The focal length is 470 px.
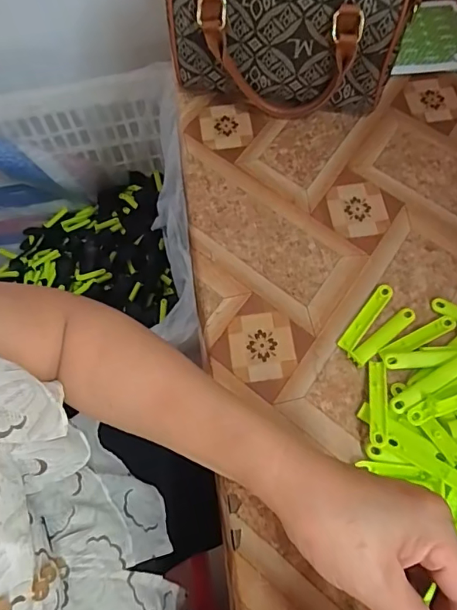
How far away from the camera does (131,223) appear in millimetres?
1189

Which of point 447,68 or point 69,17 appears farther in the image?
point 69,17

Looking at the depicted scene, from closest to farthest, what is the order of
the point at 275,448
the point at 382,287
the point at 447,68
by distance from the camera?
the point at 275,448, the point at 382,287, the point at 447,68

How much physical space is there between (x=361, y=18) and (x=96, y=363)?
0.39m

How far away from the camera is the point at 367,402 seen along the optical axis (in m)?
0.40

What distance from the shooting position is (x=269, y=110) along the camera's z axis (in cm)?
54.8

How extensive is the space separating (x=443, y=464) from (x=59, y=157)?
1088 millimetres

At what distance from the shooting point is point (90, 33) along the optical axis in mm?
1266

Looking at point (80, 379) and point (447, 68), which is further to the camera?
point (447, 68)

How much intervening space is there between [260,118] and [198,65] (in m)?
0.09

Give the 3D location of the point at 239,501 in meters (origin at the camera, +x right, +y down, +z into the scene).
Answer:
(0.009, 0.156, 0.373)

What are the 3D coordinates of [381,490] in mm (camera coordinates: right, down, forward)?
(77, 94, 239)

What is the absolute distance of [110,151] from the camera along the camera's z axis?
3.945 feet

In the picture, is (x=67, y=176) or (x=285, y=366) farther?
(x=67, y=176)

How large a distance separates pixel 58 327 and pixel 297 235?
257 mm

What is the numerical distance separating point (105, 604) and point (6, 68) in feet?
4.48

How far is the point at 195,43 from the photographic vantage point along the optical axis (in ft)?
1.63

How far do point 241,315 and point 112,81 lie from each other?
2.781 feet

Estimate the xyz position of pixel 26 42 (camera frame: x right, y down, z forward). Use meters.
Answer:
(-0.532, -0.689, 1.239)

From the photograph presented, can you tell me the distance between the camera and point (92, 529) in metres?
0.40

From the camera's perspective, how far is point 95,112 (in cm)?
108.6

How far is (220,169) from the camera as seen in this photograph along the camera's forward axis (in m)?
0.52

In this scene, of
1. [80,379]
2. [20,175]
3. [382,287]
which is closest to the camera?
[80,379]
